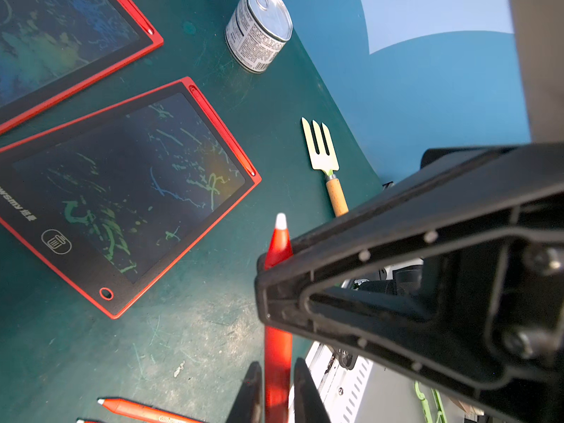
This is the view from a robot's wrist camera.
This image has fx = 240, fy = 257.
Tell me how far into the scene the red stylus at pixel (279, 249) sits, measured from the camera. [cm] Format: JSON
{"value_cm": 7.8}

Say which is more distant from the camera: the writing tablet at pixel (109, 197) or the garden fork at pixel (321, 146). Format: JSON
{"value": "garden fork"}

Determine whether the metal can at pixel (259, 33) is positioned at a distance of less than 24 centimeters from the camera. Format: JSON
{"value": false}

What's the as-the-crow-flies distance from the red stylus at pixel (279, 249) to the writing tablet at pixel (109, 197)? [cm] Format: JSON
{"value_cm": 20.2}

